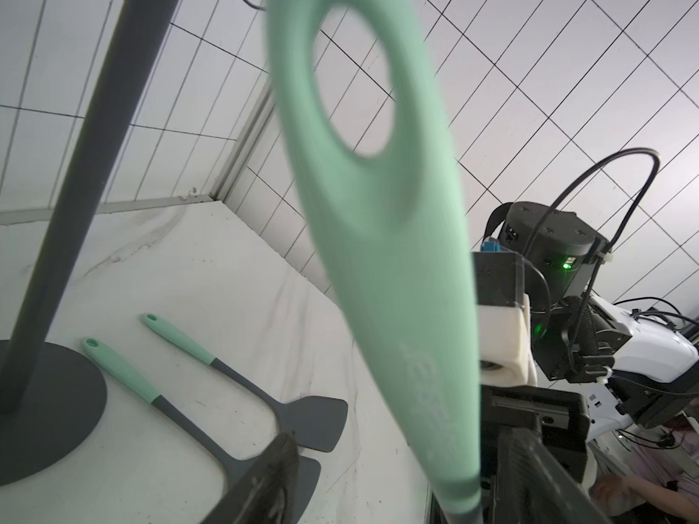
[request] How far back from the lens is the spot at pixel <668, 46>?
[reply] 457 millimetres.
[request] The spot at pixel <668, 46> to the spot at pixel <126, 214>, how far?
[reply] Approximately 972 millimetres.
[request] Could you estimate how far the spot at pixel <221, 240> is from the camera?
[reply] Looks like 698 millimetres.
